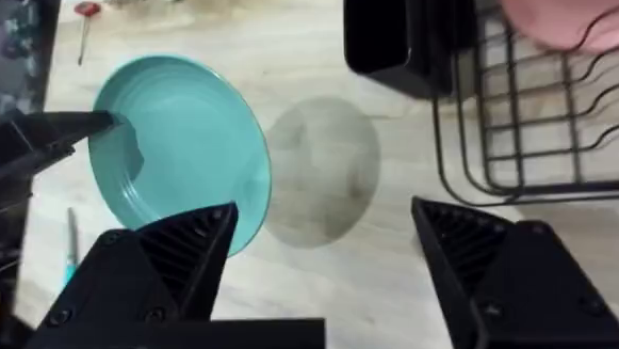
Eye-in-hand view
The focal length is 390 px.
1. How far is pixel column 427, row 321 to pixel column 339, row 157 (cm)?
roughly 19.0 cm
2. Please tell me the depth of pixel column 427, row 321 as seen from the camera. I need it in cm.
Somewhere near 36.5 cm.
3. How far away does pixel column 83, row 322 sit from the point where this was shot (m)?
The camera is 0.115 m from pixel column 83, row 322.
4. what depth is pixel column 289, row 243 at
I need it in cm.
Roughly 46.5 cm.
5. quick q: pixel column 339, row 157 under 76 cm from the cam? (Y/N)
Y
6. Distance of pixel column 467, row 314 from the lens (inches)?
I'd estimate 4.6 in.
